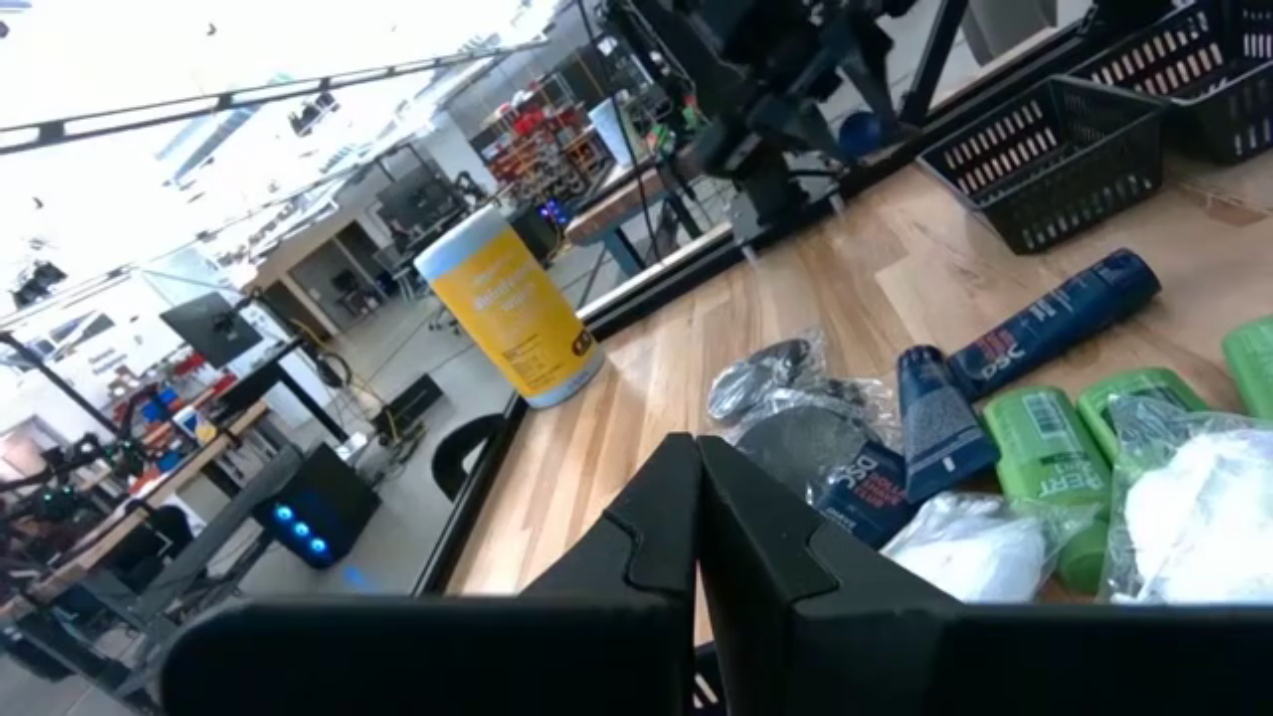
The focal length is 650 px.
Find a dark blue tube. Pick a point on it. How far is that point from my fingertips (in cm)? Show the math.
Where the fingertips would meet: at (701, 477), depth ≈ 11.0 cm
Dark blue tube: at (1106, 291), depth ≈ 32.1 cm
Ahead = object depth - fingertip depth = 32.1 - 11.0 = 21.1 cm
Right of the fingertips ≈ 22.4 cm
Down from the fingertips ≈ -5.6 cm
Total distance = √(ahead² + right² + down²) = √(21.1² + 22.4² + (-5.6)²) = 31.3 cm
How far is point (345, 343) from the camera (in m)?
5.054
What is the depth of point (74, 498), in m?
3.112
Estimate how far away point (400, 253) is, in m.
5.310
